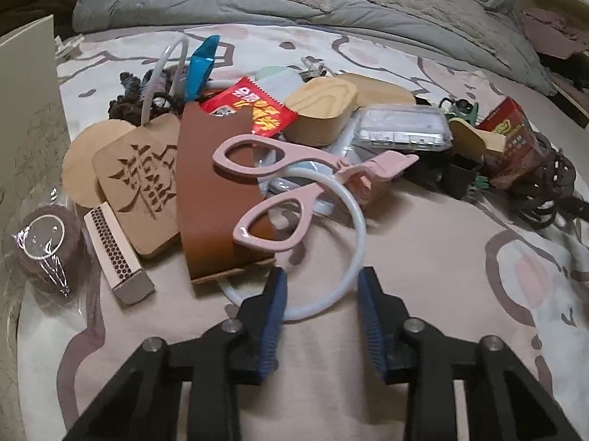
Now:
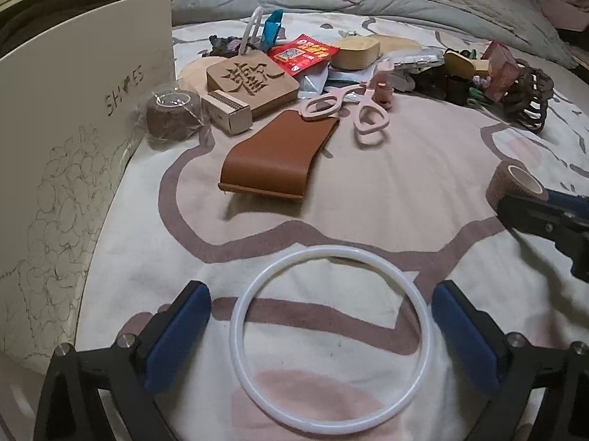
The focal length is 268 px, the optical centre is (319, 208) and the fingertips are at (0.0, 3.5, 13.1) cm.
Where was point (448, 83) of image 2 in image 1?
[449, 169]
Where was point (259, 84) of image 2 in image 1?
[164, 193]
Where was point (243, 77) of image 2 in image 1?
[142, 177]
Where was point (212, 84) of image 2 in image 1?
[100, 188]
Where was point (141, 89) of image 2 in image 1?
[5, 216]
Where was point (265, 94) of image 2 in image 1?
[170, 218]
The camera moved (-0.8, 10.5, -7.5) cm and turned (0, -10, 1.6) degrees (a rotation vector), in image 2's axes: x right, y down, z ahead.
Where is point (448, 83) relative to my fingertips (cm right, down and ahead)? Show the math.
Same point in image 1: (449, 169)
Lens distortion: too large to triangulate
Depth ~ 25.1 cm
Right of the camera ~ 14.4 cm
Down from the camera ~ -14.0 cm
Offset = (right, down, depth) - fingertips = (14.4, -14.0, 25.1) - (0.0, 3.5, 13.1) = (14.4, -17.5, 12.0) cm
Would closing now pinch that exact spot? no
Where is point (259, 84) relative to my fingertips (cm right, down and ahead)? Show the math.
Same point in image 1: (164, 193)
Lens distortion: too large to triangulate
Depth ~ 21.8 cm
Right of the camera ~ -5.4 cm
Down from the camera ~ -11.2 cm
Offset = (right, down, depth) - fingertips = (-5.4, -11.2, 21.8) - (0.0, 3.5, 13.1) = (-5.4, -14.7, 8.7) cm
Would closing now pinch that exact spot? no
